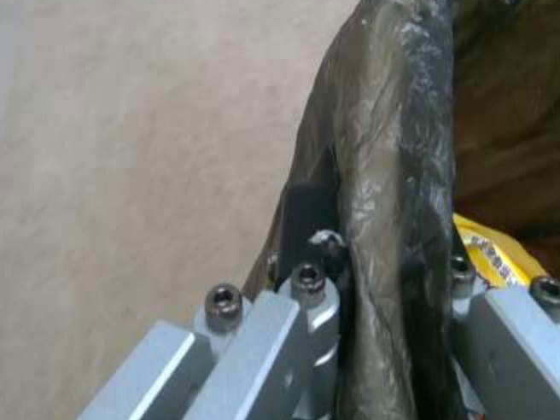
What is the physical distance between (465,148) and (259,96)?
55.1 cm

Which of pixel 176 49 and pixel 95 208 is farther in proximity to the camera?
pixel 176 49

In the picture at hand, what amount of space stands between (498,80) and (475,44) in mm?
26

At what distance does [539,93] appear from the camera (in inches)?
7.56

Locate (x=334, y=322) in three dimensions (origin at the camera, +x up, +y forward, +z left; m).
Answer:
(-0.020, 0.101, -0.013)

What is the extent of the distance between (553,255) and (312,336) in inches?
7.89

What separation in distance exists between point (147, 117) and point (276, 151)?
0.784ft

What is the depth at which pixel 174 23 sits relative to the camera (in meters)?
0.857

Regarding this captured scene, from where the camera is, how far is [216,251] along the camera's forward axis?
0.601m

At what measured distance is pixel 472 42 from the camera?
175mm

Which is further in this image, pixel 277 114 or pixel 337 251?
pixel 277 114

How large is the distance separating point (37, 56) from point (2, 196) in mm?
271

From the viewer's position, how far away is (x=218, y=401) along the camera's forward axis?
0.246 feet

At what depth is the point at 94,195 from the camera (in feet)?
2.182

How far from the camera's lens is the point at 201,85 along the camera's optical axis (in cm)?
76.2

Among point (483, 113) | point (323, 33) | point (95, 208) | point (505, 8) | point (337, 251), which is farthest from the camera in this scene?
point (323, 33)

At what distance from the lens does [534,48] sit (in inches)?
7.14

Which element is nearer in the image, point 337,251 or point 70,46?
point 337,251

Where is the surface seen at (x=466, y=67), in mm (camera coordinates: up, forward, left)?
(50, 186, -86)

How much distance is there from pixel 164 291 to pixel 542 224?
1.540 ft

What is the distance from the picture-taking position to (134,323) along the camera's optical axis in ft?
1.839

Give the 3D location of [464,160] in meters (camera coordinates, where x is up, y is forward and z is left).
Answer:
(0.021, 0.223, -0.102)

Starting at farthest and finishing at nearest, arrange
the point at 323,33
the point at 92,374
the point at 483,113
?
the point at 323,33 > the point at 92,374 > the point at 483,113
